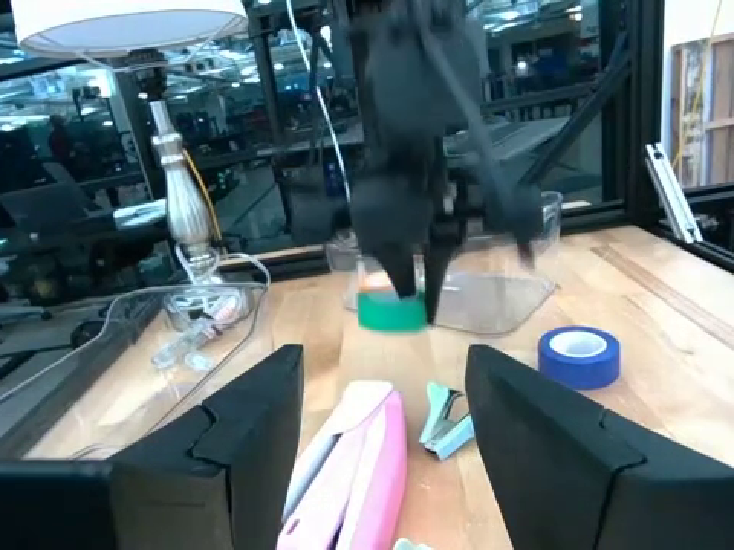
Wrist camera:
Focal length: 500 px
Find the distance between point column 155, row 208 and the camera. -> I'd say 85.1 in.
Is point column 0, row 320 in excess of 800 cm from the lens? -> no
